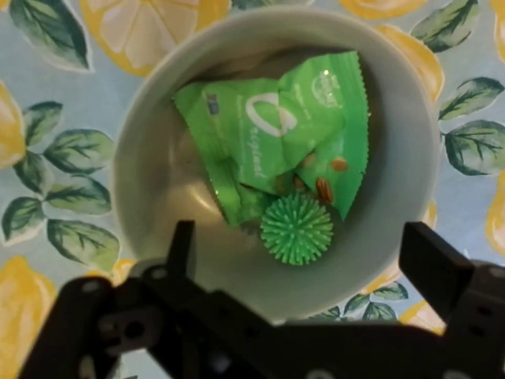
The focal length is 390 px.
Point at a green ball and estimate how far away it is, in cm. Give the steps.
Position in the image: (296, 229)
Endpoints: (270, 205), (322, 253)
Span in pixels = √((322 - 270)² + (253 - 205)²) = 71 px
Actual span ≈ 3.8 cm
Depth = focal length × actual span / span in pixels = 390 × 3.8 / 71 = 20.9 cm
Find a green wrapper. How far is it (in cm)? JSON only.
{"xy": [274, 126], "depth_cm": 18.3}
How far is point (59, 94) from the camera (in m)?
0.201
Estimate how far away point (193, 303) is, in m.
0.094
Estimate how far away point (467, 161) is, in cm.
25.1
